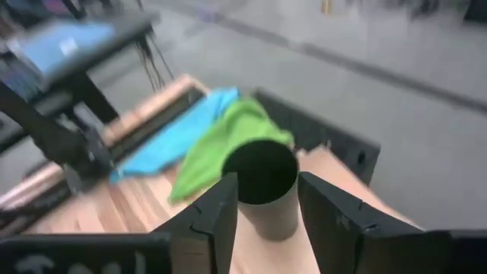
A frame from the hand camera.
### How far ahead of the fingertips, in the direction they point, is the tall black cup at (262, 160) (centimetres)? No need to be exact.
That'd be 16 centimetres.

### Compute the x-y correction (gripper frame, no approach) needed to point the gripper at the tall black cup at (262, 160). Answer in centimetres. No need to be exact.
Go 1 centimetre to the right and 7 centimetres down.

